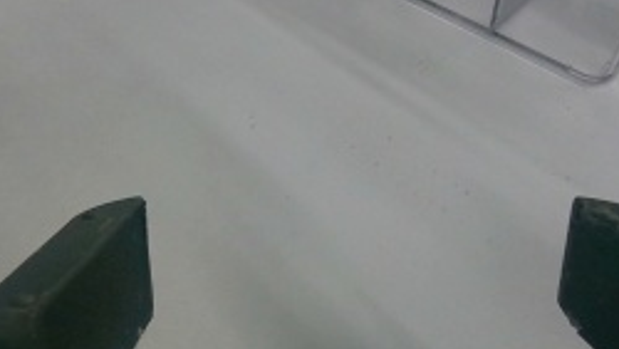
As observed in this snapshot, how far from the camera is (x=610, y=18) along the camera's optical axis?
19.1cm

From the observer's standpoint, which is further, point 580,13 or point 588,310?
point 580,13

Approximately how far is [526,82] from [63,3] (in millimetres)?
193

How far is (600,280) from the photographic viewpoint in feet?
0.271

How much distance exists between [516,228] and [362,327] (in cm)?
5.3

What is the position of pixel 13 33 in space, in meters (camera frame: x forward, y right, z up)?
(0.229, -0.126, 0.060)

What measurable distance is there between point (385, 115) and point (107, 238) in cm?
12.0

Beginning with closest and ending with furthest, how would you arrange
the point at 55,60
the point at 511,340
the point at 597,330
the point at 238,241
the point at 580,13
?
the point at 597,330, the point at 511,340, the point at 238,241, the point at 580,13, the point at 55,60

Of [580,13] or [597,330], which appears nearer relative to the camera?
[597,330]

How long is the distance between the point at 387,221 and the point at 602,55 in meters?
0.096

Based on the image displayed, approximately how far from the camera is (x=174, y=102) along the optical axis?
19.6 centimetres

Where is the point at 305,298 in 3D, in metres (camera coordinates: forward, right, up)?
(0.149, -0.001, -0.035)

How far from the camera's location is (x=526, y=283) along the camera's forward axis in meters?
0.144

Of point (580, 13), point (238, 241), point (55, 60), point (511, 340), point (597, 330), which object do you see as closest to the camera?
point (597, 330)

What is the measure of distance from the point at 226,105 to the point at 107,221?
0.370 ft

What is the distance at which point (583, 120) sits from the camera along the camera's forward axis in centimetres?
17.2

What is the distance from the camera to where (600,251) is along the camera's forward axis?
0.271 ft

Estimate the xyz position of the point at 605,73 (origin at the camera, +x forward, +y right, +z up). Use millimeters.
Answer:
(178, 97, 33)

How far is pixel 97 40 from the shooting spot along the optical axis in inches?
8.64

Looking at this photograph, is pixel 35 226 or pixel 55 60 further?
pixel 55 60

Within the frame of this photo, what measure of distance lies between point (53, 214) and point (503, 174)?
14.4 cm

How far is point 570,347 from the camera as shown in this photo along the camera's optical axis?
0.440 feet

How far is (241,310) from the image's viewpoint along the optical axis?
149 millimetres
